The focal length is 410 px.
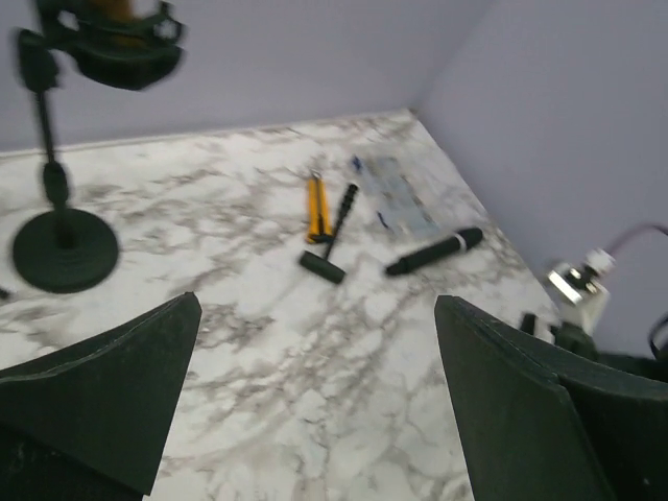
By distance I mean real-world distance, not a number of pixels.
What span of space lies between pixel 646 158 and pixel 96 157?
2.791ft

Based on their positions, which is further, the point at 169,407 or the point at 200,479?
the point at 200,479

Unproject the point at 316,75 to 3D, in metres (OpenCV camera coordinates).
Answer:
(-0.034, -0.309, 0.699)

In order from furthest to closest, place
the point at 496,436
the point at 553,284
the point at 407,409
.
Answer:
1. the point at 407,409
2. the point at 553,284
3. the point at 496,436

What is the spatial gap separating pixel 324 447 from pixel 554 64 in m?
0.745

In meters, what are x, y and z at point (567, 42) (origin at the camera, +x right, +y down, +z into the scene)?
(0.402, -0.372, 0.705)

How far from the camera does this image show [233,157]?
26.11 inches

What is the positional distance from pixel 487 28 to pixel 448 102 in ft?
0.533

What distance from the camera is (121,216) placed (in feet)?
1.748

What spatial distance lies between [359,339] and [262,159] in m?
0.338

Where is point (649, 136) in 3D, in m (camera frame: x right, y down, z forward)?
(0.507, -0.193, 0.655)

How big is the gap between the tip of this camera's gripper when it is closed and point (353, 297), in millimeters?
474

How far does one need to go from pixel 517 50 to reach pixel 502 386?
0.855 meters

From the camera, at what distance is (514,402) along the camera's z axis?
0.288 ft

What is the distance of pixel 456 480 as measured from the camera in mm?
540

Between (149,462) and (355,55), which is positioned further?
(355,55)

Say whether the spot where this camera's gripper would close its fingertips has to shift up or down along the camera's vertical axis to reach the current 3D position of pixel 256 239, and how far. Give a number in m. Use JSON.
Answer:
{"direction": "up", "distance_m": 0.042}

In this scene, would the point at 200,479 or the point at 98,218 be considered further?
the point at 98,218

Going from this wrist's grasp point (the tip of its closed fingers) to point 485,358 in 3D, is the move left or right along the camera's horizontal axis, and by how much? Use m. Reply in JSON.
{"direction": "right", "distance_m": 0.044}

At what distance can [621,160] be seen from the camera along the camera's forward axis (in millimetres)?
694

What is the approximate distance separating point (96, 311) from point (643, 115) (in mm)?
845

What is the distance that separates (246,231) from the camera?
0.603 metres

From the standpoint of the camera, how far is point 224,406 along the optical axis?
1.539 feet

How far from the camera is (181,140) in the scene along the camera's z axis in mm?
637

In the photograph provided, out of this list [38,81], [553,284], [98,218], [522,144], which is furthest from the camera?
[522,144]

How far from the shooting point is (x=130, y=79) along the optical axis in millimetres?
309

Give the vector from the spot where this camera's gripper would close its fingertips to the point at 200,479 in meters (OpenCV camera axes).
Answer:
(-0.136, 0.215, 0.274)
